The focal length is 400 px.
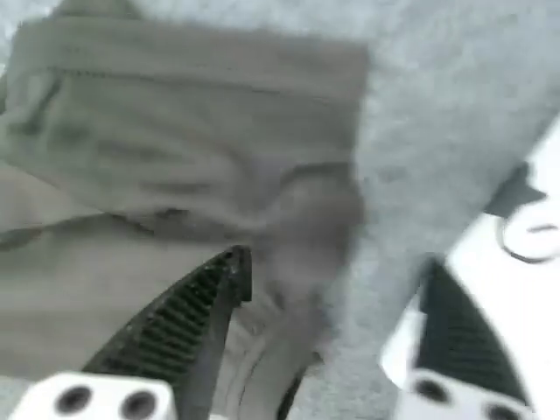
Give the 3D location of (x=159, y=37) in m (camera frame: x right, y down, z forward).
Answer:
(-0.038, -0.055, 0.132)

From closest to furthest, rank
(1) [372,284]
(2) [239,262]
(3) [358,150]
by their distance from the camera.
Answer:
1. (2) [239,262]
2. (3) [358,150]
3. (1) [372,284]

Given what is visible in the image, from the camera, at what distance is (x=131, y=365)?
0.082 metres

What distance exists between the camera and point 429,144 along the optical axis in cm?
14.5

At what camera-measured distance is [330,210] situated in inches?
6.05

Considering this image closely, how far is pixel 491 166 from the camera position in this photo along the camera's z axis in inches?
5.84

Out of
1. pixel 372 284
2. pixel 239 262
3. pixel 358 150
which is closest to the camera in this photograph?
pixel 239 262

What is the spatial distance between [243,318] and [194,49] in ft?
0.387

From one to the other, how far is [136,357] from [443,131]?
122 millimetres

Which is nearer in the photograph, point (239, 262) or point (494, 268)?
point (239, 262)

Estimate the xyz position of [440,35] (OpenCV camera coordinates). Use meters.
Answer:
(0.053, -0.054, 0.127)

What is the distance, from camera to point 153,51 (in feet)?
0.430

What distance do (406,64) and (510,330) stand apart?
11.6 centimetres

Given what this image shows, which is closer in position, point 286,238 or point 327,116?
point 327,116

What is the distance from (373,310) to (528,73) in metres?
0.115

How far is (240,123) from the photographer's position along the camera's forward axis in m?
0.139

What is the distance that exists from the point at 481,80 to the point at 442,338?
8.9 centimetres

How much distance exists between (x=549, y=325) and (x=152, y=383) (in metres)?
0.161

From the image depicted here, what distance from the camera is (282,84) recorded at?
13.4cm

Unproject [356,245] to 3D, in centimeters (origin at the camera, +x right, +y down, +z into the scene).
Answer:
(3.5, 1.7, 16.9)

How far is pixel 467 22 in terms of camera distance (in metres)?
0.125

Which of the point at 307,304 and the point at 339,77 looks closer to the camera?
the point at 339,77

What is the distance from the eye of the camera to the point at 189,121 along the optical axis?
0.456 feet
